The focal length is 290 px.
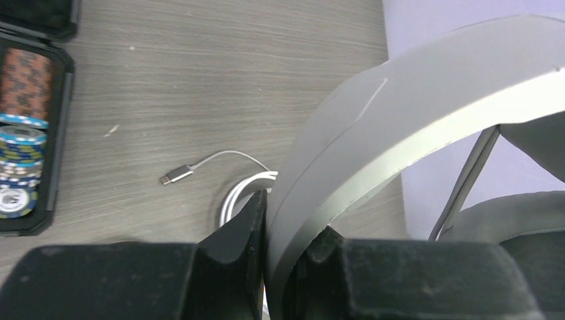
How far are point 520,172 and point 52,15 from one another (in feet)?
2.73

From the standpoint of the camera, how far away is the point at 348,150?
0.237ft

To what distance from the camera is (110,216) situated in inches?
15.30

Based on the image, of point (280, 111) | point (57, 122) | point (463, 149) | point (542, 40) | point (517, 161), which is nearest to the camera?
point (542, 40)

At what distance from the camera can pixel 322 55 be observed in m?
0.63

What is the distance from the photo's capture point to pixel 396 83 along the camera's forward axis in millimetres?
74

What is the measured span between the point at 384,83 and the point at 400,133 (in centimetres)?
1.9

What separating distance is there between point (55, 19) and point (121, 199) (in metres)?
0.23

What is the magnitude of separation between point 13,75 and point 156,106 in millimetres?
163

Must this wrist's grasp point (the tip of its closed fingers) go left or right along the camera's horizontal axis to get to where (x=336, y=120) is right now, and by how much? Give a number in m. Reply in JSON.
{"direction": "right", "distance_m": 0.018}

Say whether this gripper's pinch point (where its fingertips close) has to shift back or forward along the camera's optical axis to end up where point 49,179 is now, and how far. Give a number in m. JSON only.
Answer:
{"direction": "forward", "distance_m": 0.163}

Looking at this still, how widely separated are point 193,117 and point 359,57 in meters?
0.45

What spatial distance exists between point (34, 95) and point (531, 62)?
394 mm

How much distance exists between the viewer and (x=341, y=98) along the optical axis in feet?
0.29

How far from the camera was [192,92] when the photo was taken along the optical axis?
18.10 inches

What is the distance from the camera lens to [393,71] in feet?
0.26

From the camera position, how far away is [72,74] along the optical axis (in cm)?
33.4

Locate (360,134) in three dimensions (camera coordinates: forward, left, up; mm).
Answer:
(72, -20, 7)

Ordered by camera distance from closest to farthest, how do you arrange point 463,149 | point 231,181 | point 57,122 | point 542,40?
point 542,40, point 57,122, point 231,181, point 463,149

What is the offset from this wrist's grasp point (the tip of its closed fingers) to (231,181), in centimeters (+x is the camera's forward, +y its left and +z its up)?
(34.5, 8.5, -1.6)

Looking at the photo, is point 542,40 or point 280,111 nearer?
point 542,40

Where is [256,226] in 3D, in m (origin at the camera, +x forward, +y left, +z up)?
(0.093, 0.008, -0.021)

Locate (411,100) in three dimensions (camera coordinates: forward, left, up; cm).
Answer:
(6.8, -3.1, 1.5)

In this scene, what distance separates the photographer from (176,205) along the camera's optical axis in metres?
0.44

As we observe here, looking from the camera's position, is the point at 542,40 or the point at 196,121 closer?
the point at 542,40

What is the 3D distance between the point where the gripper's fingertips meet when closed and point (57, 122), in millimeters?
309

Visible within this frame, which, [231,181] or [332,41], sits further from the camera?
[332,41]
